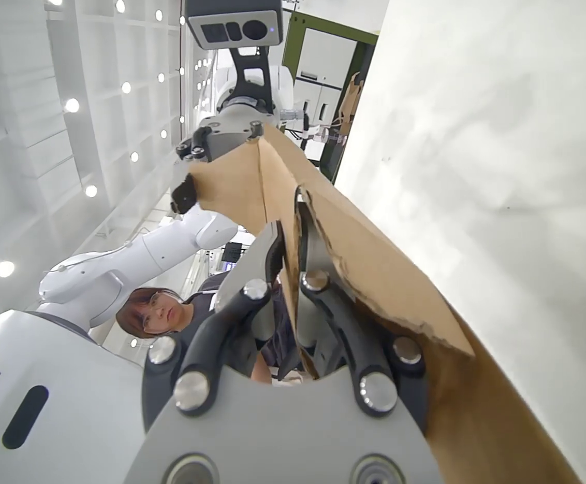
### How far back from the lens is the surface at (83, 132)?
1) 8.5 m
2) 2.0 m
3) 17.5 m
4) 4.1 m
4)

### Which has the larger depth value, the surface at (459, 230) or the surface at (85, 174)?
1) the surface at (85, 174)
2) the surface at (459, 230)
1)

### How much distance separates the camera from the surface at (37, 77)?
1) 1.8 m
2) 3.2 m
2)

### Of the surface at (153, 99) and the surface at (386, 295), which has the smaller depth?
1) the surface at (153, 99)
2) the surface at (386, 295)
2)

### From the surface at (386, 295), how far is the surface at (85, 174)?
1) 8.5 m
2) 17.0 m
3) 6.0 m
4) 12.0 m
3)

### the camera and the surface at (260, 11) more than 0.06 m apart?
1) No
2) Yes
2)

